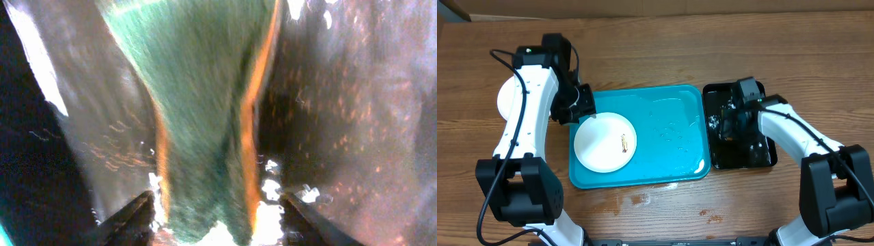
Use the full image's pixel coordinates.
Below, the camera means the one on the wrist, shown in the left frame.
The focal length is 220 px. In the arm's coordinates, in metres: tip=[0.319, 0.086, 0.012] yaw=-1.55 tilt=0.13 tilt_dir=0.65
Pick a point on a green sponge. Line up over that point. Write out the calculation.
Green sponge: at (204, 136)
Spot straight below the gripper: (218, 183)
Error right in the picture ≈ -0.006 m
Error up in the picture ≈ 0.024 m
Picture right, in the arm's axes = (cos(yaw), sin(yaw)) = (cos(-1.55), sin(-1.55)) = (0.021, -1.000)
Picture up, in the arm's axes = (-sin(yaw), cos(yaw)) = (1.000, 0.021)
Move = error right × picture right + error up × picture up = -0.006 × (0.021, -1.000) + 0.024 × (1.000, 0.021) = (0.024, 0.007) m
Target = tip + move = (0.319, 0.086) + (0.024, 0.007) = (0.343, 0.093) m
Distance to move = √(0.024² + 0.007²) = 0.025 m
Already lined up (within 0.02 m)? 0.025 ≥ 0.02, so no
